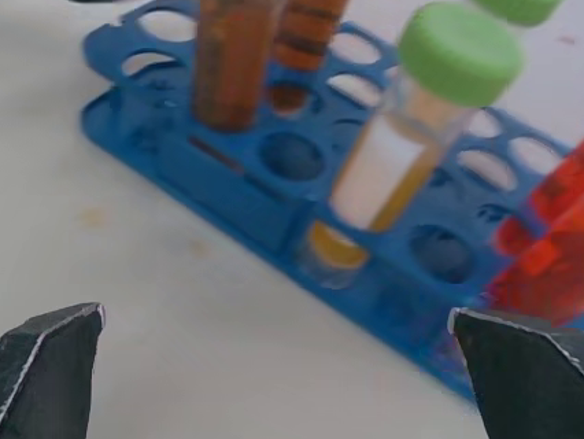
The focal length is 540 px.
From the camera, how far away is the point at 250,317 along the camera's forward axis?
9.09 inches

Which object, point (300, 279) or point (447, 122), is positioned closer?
point (447, 122)

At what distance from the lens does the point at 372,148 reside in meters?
0.192

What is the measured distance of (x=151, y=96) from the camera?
22.9 centimetres

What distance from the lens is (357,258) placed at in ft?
0.757

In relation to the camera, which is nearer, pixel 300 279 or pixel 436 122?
pixel 436 122

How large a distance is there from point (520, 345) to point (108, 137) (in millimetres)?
219

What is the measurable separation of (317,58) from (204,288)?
0.407 ft

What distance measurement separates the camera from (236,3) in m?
0.188

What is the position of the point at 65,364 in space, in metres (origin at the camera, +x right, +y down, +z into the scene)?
(-0.034, 0.022, 0.077)

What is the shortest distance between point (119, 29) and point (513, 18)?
15.9 centimetres

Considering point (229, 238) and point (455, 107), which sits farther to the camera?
point (229, 238)

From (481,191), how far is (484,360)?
0.176 m

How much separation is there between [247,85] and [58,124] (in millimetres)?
109

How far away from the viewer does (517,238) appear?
0.249 meters

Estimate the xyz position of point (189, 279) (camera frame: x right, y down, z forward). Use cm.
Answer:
(-4.5, 2.6, 23.3)

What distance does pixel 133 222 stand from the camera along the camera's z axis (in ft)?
0.793

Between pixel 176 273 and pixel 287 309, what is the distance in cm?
5.2

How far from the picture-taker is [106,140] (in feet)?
0.837

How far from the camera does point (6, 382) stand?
62mm

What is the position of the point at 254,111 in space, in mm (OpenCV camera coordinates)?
(-16, -45, 230)
